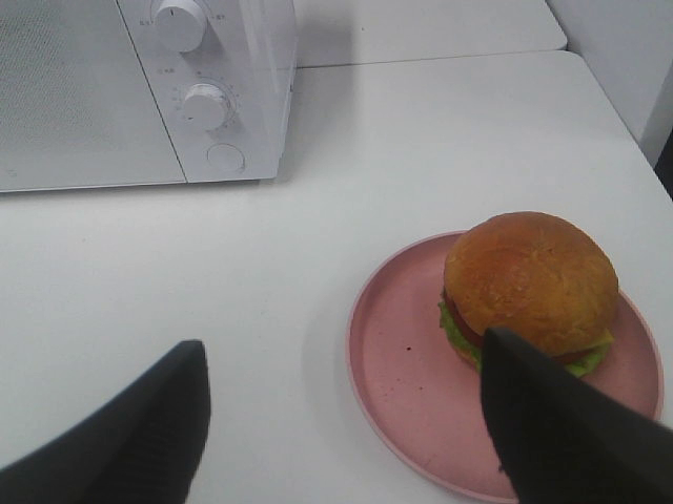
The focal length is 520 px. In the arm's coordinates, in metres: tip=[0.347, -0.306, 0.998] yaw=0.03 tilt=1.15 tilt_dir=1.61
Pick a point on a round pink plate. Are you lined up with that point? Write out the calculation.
Round pink plate: pixel (405, 358)
Going straight down, the gripper lands: below the picture
Gap right in the picture: about 0.053 m
Gap up in the picture: about 0.146 m
Picture right, in the arm's axes = (cos(yaw), sin(yaw)) = (cos(0.03), sin(0.03)) = (1.000, 0.030)
Picture up, in the arm's axes = (-sin(yaw), cos(yaw)) = (-0.030, 1.000)
Move = gap right * picture right + gap up * picture up = 0.053 * (1.000, 0.030) + 0.146 * (-0.030, 1.000) = (0.049, 0.148) m
Goal = tip + move = (0.347, -0.306) + (0.049, 0.148) = (0.396, -0.158) m
Distance to move = sqrt(0.049^2 + 0.148^2) = 0.156 m
Lined up (within 0.02 m)? 0.156 >= 0.02, so no
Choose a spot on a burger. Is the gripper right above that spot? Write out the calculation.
Burger: pixel (531, 277)
Going straight down, the gripper lands: below the picture
Gap right in the picture: about 0.119 m
Gap up in the picture: about 0.140 m
Picture right, in the arm's axes = (cos(yaw), sin(yaw)) = (cos(0.03), sin(0.03)) = (1.000, 0.030)
Picture up, in the arm's axes = (-sin(yaw), cos(yaw)) = (-0.030, 1.000)
Move = gap right * picture right + gap up * picture up = 0.119 * (1.000, 0.030) + 0.140 * (-0.030, 1.000) = (0.115, 0.144) m
Goal = tip + move = (0.347, -0.306) + (0.115, 0.144) = (0.462, -0.162) m
Distance to move = sqrt(0.115^2 + 0.144^2) = 0.184 m
Lined up (within 0.02 m)? 0.184 >= 0.02, so no
